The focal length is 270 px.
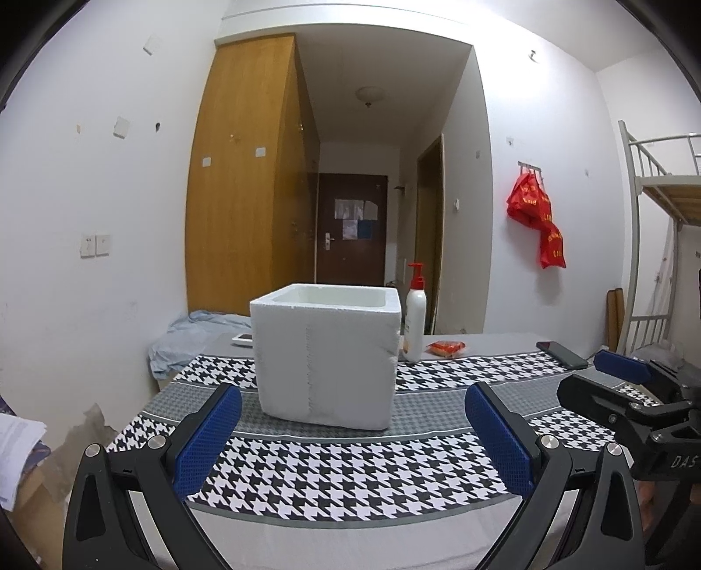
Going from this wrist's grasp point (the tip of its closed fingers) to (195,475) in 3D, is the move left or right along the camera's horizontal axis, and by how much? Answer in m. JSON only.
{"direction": "left", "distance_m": 0.051}

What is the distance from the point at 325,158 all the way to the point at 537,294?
11.428ft

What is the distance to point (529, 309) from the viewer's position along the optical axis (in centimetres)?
148.9

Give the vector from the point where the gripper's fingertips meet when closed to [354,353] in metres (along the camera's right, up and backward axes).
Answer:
(0.002, -0.020, -0.171)

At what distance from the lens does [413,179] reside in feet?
9.735

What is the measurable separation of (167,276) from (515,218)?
6.696ft

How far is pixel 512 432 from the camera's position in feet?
0.235

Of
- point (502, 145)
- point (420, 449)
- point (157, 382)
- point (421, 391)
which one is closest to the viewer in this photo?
point (420, 449)

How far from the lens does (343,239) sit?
394.0cm

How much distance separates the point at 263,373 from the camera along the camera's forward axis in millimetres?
322

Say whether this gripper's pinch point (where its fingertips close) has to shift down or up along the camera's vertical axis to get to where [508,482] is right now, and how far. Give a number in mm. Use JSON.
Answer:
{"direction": "down", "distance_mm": 24}

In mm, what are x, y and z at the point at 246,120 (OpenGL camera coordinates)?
(-652, 1126, -1271)

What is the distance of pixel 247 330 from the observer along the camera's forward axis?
1364 millimetres

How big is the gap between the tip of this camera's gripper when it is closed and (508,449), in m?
0.081

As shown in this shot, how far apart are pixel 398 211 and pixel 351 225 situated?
73.9 cm

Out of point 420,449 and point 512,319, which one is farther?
point 512,319

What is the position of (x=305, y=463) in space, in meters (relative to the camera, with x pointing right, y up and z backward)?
(-0.053, -0.176, -0.262)

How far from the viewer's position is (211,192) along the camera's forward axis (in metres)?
1.364

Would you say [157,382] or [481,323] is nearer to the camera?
[157,382]

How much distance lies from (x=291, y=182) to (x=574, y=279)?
222.8 cm

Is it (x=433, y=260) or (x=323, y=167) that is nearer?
(x=433, y=260)

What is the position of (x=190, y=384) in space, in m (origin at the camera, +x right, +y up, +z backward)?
(-0.285, -0.139, -0.399)

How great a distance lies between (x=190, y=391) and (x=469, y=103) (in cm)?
219.0

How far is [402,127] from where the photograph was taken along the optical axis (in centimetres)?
294.7

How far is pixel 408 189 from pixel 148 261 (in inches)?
120.68

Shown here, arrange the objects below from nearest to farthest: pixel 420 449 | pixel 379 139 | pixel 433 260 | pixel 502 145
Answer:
pixel 420 449, pixel 502 145, pixel 433 260, pixel 379 139

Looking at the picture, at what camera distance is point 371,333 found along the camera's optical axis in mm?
294
